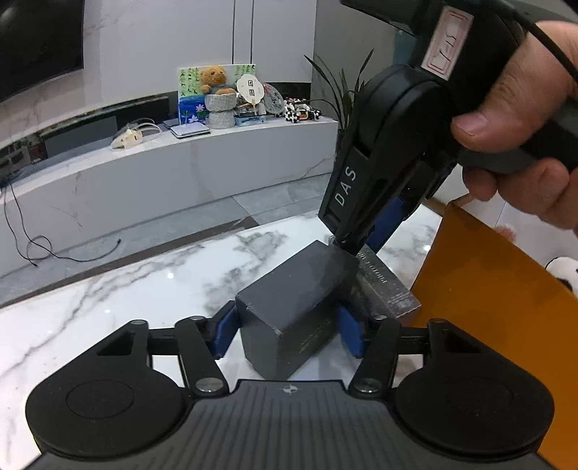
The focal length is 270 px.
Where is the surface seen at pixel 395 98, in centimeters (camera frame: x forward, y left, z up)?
(9.3, -4.5, 5.5)

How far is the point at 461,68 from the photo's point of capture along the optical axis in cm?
8.0

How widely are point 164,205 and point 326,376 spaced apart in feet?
3.36

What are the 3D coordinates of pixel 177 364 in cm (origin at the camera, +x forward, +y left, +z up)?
(15.9, 7.5, -8.9)

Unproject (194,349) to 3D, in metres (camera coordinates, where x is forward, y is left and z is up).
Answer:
(0.076, 0.028, -0.036)

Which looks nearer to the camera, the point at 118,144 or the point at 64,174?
the point at 64,174

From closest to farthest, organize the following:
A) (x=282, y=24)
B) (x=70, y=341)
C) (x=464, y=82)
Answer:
(x=464, y=82) < (x=70, y=341) < (x=282, y=24)

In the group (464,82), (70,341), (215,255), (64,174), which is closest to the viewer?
(464,82)

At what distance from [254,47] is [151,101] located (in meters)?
0.56

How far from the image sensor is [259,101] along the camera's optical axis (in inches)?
45.57

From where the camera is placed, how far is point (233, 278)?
239mm

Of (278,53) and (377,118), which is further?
(278,53)

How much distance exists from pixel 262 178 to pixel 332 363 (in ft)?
3.73

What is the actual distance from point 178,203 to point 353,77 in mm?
1222

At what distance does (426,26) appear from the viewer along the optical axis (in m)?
0.08

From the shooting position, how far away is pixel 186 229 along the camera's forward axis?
98.8 centimetres

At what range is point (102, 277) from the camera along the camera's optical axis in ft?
0.73

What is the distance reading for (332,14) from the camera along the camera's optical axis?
1.10 metres

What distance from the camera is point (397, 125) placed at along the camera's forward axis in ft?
0.31

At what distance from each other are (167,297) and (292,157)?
3.775ft

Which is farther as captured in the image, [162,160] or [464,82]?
[162,160]

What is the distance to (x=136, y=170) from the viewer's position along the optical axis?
872mm

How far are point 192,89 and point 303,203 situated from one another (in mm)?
723
